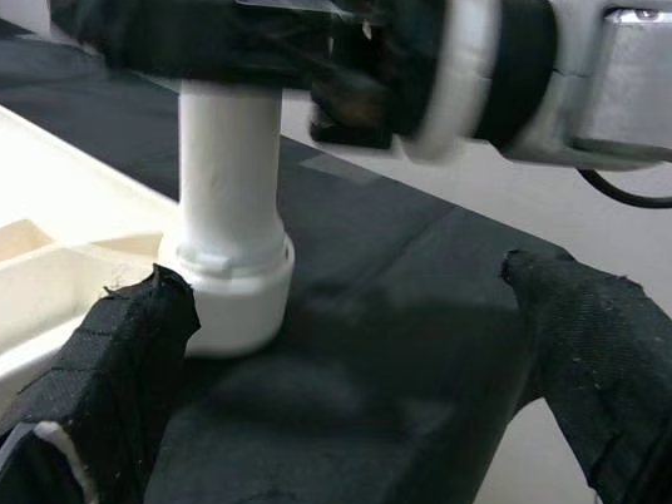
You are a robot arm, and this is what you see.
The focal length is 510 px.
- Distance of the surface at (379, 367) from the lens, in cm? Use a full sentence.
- The surface at (379, 367) sits 25.4cm from the camera.
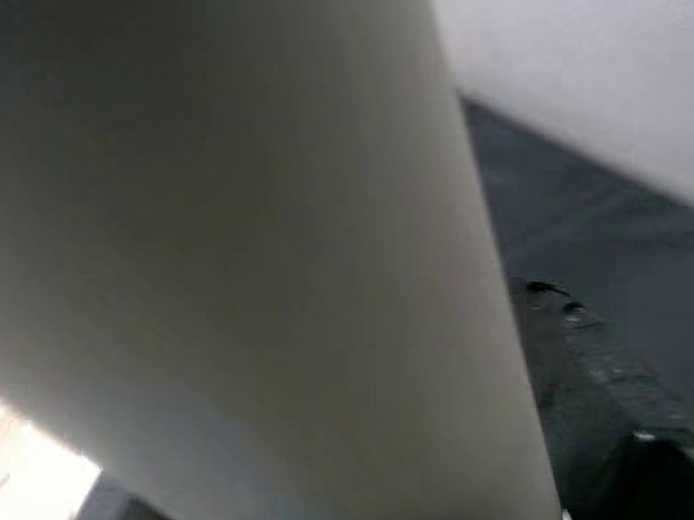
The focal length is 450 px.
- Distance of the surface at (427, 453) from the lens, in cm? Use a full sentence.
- The surface at (427, 453) sits 5.8cm from the camera.
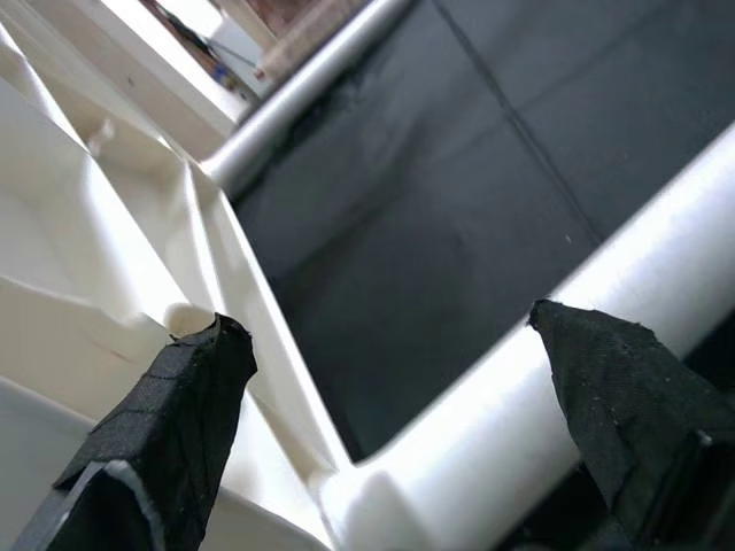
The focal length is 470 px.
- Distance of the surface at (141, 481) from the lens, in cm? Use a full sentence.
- The surface at (141, 481) sits 6.2cm from the camera.
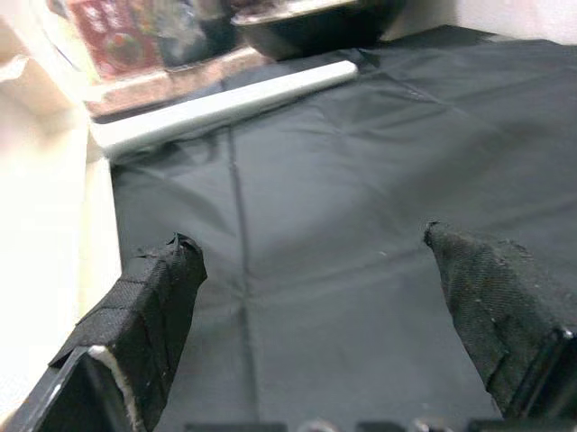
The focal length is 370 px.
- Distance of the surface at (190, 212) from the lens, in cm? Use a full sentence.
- The surface at (190, 212) sits 35.0cm from the camera.
